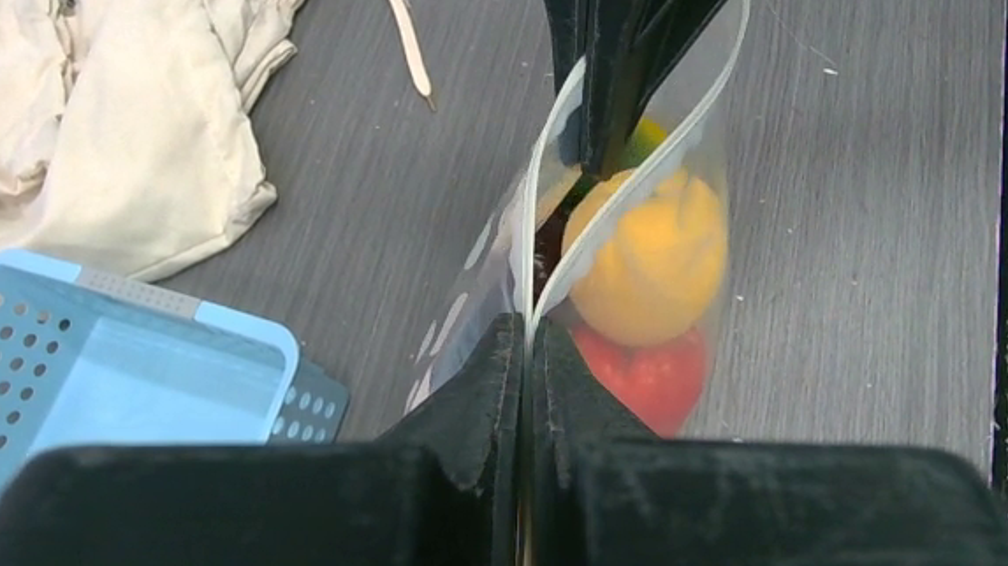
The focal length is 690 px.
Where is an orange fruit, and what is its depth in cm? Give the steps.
Location: (651, 283)
Endpoints: (609, 338), (715, 194)
Span in the image = sqrt((715 - 609)^2 + (338 - 194)^2) = 179 px
Actual span ≈ 6.4 cm
Depth = focal length * actual span / span in the image = 690 * 6.4 / 179 = 24.7 cm
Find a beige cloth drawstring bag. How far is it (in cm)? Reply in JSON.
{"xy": [124, 64], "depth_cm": 45.2}
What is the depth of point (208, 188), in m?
0.448
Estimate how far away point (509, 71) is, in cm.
46.6
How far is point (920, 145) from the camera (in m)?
0.396
